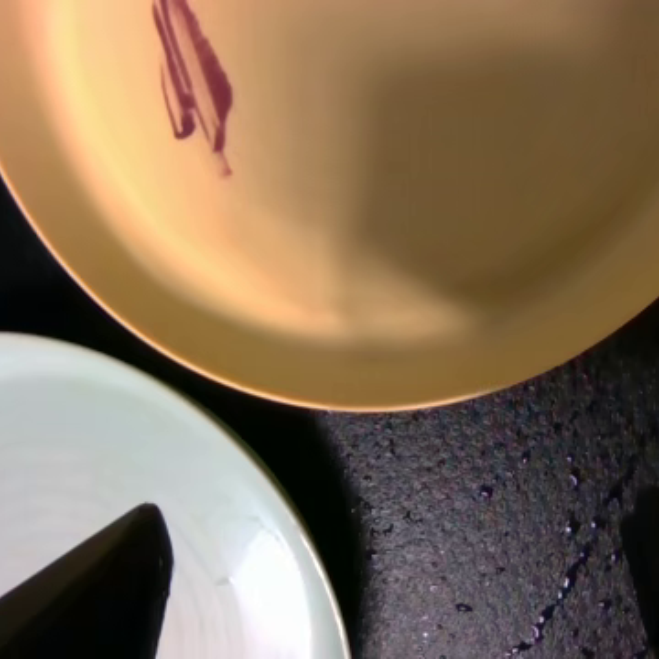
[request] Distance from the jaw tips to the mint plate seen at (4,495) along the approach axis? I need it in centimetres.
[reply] 6.6
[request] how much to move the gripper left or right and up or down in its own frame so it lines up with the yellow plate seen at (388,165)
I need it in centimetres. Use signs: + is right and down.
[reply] 0.1, -4.7
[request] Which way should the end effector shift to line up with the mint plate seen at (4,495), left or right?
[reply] left
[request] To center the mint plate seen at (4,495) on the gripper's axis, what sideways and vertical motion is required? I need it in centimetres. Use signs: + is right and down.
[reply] -11.3, 4.7
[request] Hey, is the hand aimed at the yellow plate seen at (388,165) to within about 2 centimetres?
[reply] no
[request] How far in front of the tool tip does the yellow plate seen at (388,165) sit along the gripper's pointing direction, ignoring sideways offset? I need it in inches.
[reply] 2.9
